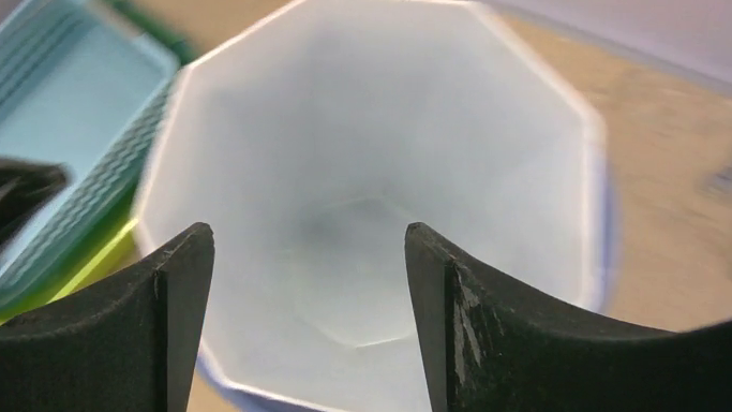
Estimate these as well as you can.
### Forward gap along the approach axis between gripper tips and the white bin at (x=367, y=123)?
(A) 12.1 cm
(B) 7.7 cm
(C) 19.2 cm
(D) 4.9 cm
C

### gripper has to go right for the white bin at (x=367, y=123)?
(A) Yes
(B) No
A

